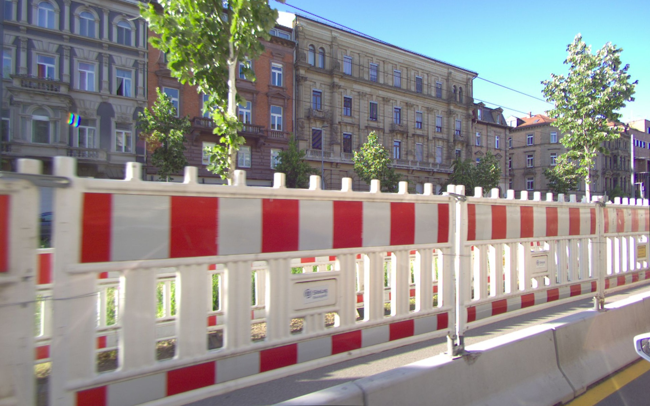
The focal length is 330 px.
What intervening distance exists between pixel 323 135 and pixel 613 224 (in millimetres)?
30299

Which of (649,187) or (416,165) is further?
(649,187)

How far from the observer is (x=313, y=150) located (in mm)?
31604

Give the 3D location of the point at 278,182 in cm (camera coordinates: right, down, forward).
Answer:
(-397, -177, 2713)

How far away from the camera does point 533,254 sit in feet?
22.1

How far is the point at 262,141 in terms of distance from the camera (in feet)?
97.0

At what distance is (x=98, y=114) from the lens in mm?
23657

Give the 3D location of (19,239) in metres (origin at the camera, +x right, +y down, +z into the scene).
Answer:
(-9.67, 1.02, 10.45)

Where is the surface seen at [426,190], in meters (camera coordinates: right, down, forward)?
(11.81, -1.67, 39.71)

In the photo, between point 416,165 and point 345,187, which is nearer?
point 345,187

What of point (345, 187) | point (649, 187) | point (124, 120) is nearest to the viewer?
point (124, 120)

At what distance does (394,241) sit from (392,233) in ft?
0.15

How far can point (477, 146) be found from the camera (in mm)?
44718

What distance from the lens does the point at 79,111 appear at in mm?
23167

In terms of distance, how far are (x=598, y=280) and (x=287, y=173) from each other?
940 inches

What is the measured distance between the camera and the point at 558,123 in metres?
10.4

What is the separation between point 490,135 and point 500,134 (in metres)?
2.39

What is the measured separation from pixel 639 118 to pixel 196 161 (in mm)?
92519

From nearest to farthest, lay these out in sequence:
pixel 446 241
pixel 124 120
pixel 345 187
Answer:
pixel 446 241
pixel 124 120
pixel 345 187

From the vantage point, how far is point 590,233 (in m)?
3.32

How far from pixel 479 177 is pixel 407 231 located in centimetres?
2288

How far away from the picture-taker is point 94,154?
23.8 m

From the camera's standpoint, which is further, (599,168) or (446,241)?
(599,168)
